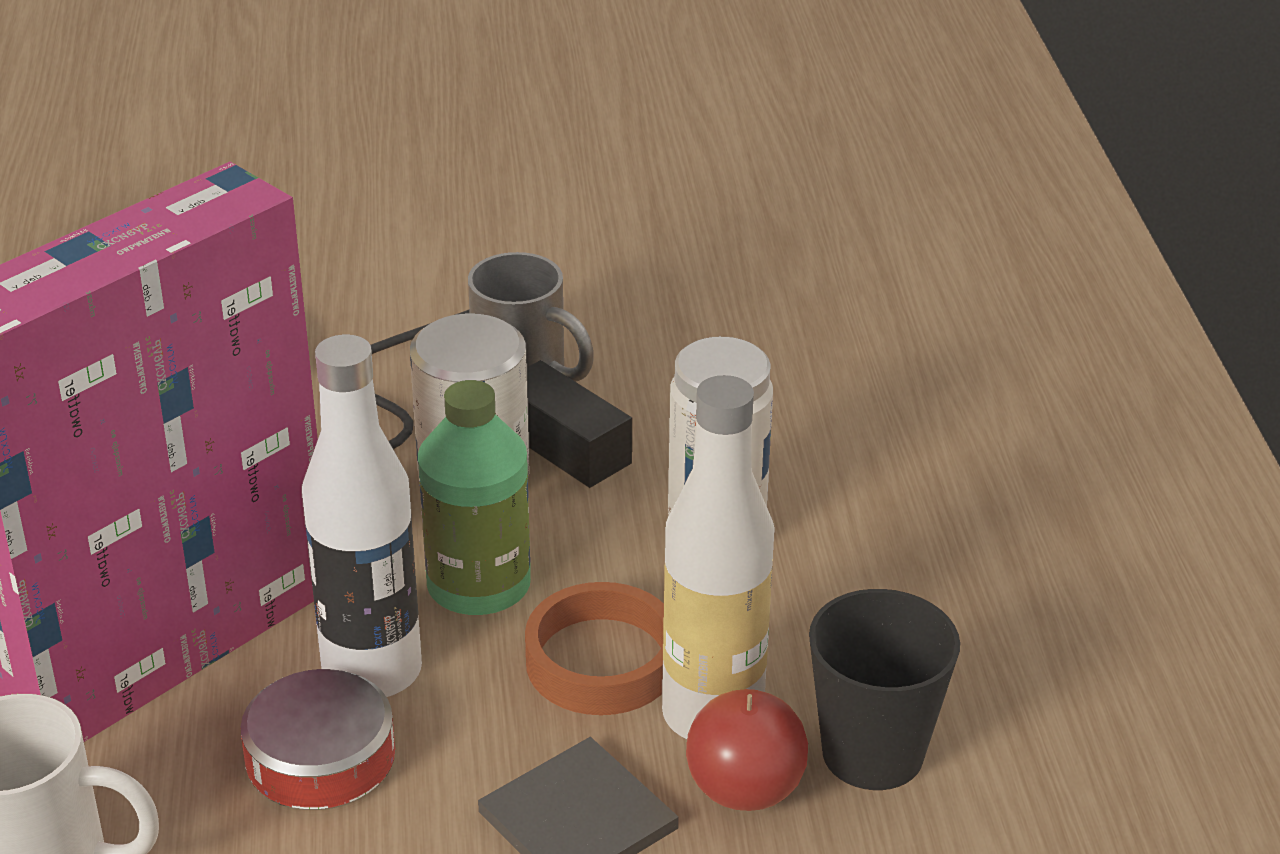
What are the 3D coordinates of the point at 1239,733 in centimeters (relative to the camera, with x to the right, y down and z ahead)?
(35.0, 17.9, 127.1)

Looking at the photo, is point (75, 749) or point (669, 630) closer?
point (75, 749)

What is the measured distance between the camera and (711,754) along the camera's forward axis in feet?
3.90

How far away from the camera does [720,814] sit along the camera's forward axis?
3.993 ft

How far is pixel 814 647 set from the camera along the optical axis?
1.20 meters

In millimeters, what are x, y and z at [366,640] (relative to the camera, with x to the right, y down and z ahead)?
(-158, 123, 1259)

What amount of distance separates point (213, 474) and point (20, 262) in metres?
0.17

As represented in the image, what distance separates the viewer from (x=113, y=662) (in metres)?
1.25

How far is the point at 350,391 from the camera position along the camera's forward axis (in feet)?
3.84

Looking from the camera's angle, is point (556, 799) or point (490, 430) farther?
point (490, 430)

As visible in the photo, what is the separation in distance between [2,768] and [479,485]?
0.31 meters

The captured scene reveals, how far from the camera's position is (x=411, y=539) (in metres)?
1.25

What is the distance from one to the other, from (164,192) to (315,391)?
14.01 inches

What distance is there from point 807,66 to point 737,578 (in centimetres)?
84.8

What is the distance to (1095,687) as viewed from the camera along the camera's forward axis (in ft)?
4.27

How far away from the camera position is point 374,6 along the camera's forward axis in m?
2.01

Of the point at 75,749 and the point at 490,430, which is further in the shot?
the point at 490,430

